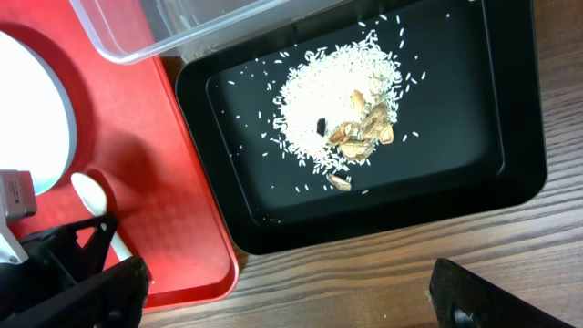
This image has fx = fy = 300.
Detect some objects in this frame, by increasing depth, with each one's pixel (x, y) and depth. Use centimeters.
clear plastic container: [122, 31]; 20.4 cm
black tray: [470, 138]; 26.1 cm
white rice pile: [315, 98]; 26.9 cm
small black seed: [322, 122]; 27.3 cm
red tray: [134, 138]; 31.2 cm
white plate: [38, 128]; 32.4 cm

